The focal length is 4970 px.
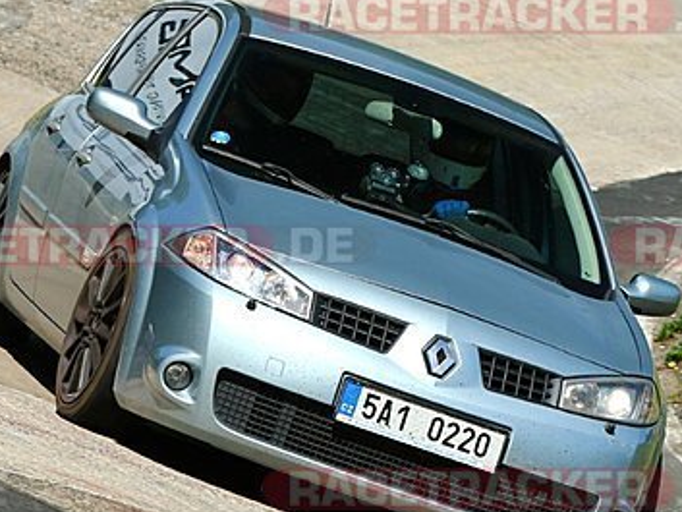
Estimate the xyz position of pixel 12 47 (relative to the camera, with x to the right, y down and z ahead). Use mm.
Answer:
(-2463, -1565, 37433)

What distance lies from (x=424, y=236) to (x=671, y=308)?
2013mm

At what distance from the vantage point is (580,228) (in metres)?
19.2

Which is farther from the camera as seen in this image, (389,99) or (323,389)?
(389,99)

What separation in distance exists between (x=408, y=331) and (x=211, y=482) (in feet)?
4.66

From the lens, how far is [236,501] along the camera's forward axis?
16328 mm

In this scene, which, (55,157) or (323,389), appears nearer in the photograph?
(323,389)

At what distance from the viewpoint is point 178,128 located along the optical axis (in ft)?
60.1

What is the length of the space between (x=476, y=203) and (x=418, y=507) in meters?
2.64

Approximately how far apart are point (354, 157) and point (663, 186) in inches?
830

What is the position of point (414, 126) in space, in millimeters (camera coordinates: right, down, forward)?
(280, -494, 18990)

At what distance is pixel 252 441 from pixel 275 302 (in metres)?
0.46

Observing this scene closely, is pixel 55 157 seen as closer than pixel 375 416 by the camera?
No

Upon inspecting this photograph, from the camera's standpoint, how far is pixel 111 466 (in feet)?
52.4

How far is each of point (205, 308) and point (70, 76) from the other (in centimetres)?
2061

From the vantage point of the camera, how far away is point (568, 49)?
45940 millimetres

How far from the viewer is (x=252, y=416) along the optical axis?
16.2 meters

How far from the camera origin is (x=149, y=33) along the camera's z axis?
69.2 feet

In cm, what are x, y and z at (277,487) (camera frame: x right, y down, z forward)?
(-22, 80, 1712)

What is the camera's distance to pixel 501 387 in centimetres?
1638

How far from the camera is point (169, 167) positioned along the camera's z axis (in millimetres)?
17832
